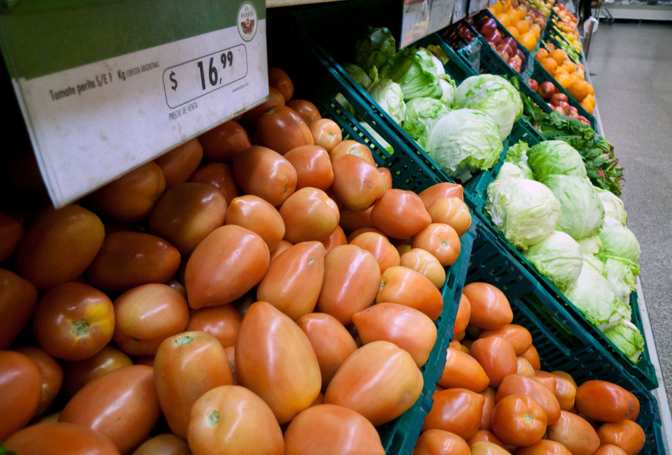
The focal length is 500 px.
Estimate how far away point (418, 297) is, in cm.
51.4
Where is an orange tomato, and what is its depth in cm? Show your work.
Pixel: (187, 374)
Endpoints: (168, 425), (205, 332)
Span in the image = sqrt((205 - 168)**2 + (425 - 332)**2) = 100 px
Physical span ~ 7.5 cm
Distance from the camera = focal length * physical span / span in the image = 500 * 7.5 / 100 = 37.5 cm
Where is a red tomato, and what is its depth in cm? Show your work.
Pixel: (277, 361)
Endpoints: (252, 304), (298, 412)
Span in the image = sqrt((298 - 252)**2 + (412 - 304)**2) = 117 px
Physical span ~ 9.3 cm
Distance from the camera = focal length * physical span / span in the image = 500 * 9.3 / 117 = 39.7 cm
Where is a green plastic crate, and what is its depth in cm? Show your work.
Pixel: (547, 296)
Endpoints: (475, 242), (657, 378)
Span in the image = sqrt((657 - 475)**2 + (378 - 242)**2) = 227 px
Physical span ~ 35.9 cm
Distance from the camera = focal length * physical span / span in the image = 500 * 35.9 / 227 = 79.1 cm
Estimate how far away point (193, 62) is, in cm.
39.2
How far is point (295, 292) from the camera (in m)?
0.46
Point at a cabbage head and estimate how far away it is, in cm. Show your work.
Pixel: (464, 143)
Endpoints: (425, 147), (499, 139)
Span in the image = sqrt((499 - 425)**2 + (147 - 139)**2) = 74 px
Physical span ~ 13.0 cm
Distance from the camera = focal length * physical span / span in the image = 500 * 13.0 / 74 = 87.8 cm
